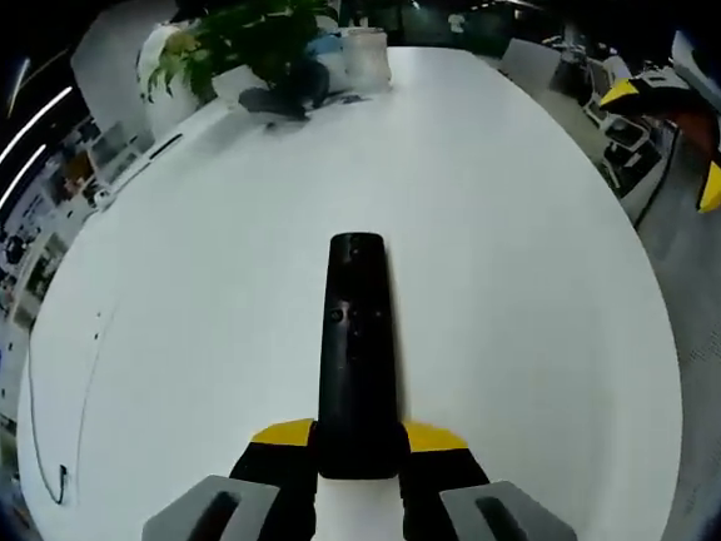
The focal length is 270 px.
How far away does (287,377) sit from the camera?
0.15 metres

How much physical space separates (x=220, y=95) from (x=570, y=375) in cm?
63.5

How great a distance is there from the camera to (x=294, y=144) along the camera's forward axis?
323mm

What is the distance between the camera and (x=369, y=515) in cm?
9.7

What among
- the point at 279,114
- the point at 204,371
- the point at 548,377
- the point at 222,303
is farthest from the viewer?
the point at 279,114

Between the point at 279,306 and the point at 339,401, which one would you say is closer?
the point at 339,401

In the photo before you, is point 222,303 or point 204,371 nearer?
point 204,371

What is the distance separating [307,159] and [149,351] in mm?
265

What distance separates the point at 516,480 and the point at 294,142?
16.39 inches

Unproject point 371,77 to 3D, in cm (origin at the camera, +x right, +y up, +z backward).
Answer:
(2.0, 37.5, -41.1)

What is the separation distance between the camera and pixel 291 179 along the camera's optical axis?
10.67 inches

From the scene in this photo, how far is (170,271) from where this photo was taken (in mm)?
224

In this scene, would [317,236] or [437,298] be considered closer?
[437,298]

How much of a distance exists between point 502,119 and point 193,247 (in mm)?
452

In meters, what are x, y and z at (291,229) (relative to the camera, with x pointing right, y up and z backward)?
(-0.060, 0.036, -0.224)

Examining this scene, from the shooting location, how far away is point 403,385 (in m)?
0.14

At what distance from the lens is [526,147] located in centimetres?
26.8

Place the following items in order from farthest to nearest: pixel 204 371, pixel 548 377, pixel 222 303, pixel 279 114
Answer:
1. pixel 279 114
2. pixel 222 303
3. pixel 204 371
4. pixel 548 377

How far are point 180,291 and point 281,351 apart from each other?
0.13m

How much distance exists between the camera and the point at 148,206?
12.84 inches

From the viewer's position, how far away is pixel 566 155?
256 millimetres

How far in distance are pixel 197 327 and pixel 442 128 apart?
356mm

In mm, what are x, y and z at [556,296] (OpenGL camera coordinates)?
(142, -16, -154)
